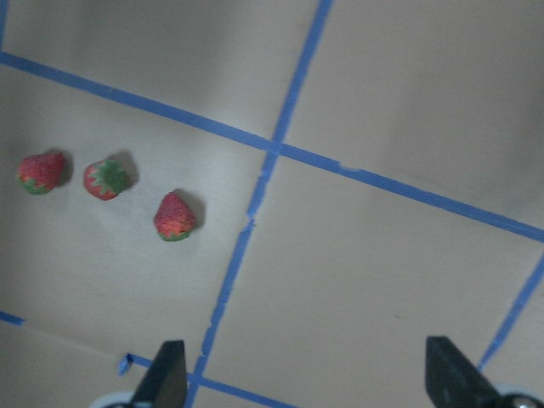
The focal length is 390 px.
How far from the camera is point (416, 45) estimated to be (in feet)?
0.947

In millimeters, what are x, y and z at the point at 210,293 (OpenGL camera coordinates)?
(-56, -79, -355)

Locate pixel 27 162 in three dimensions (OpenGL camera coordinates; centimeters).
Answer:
(-19.3, 3.4, -30.9)

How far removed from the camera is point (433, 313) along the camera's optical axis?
0.344 meters

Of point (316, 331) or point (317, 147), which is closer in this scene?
point (317, 147)

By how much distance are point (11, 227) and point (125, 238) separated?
10.5 centimetres

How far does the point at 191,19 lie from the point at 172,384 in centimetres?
26.0

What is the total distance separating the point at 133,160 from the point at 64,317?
17.1 centimetres

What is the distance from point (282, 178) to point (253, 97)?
2.66 inches

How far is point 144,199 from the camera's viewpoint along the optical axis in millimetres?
335

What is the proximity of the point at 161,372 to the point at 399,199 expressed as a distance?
248 millimetres

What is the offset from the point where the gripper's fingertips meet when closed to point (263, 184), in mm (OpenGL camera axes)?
(-20, 75, -164)

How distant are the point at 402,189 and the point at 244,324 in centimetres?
18.3

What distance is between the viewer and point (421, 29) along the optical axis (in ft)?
0.937

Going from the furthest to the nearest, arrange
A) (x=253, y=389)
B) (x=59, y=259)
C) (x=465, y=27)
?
(x=253, y=389) > (x=59, y=259) > (x=465, y=27)

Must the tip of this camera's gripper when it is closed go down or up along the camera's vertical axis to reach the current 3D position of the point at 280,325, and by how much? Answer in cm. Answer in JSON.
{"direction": "down", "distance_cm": 5.2}

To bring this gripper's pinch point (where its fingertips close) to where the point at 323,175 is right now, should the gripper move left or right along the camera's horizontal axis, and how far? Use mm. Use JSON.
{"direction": "right", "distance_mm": 28}

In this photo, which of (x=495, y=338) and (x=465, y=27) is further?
(x=495, y=338)

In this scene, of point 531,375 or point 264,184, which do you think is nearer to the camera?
point 264,184

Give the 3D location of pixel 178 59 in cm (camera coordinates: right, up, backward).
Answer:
(-7.3, 11.3, -30.3)

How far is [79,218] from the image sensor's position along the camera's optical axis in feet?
1.127

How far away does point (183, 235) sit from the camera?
12.53 inches

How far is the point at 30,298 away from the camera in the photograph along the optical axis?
1.211ft

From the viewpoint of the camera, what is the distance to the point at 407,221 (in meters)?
0.324

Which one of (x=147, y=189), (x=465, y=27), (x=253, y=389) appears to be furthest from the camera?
(x=253, y=389)

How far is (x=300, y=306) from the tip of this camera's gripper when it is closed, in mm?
194

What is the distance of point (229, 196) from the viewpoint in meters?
0.329
